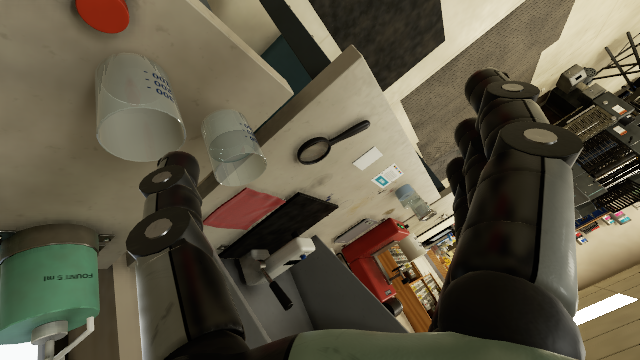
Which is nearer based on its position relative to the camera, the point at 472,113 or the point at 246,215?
the point at 246,215

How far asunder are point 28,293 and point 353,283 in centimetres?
86.6

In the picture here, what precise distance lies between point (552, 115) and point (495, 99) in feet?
15.596

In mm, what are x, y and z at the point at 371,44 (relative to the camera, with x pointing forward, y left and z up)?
(1512, -298, 785)

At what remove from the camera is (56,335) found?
1.319ft

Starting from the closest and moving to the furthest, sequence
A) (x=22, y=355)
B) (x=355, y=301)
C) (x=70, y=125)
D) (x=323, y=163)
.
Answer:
(x=70, y=125) < (x=323, y=163) < (x=355, y=301) < (x=22, y=355)

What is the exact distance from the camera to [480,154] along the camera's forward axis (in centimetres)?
10.4

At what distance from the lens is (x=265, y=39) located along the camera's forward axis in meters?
1.216

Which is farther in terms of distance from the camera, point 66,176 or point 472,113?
point 472,113

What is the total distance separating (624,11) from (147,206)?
4338 millimetres

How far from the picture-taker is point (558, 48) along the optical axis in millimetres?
2606

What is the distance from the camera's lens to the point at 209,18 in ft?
1.016

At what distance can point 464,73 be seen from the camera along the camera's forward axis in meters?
2.194

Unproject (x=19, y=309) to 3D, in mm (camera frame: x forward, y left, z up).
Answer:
(370, 426, -184)

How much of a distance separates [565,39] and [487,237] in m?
3.672

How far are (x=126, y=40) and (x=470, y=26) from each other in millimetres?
2126

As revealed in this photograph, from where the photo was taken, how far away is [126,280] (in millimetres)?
648

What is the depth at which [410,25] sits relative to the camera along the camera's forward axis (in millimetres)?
1529

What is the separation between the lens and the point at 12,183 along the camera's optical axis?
0.359 m

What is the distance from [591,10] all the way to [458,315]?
3625mm

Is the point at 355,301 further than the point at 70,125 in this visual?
Yes

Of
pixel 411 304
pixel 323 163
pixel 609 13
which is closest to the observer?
pixel 323 163

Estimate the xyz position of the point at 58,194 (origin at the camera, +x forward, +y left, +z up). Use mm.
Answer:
(405, 406, -23)
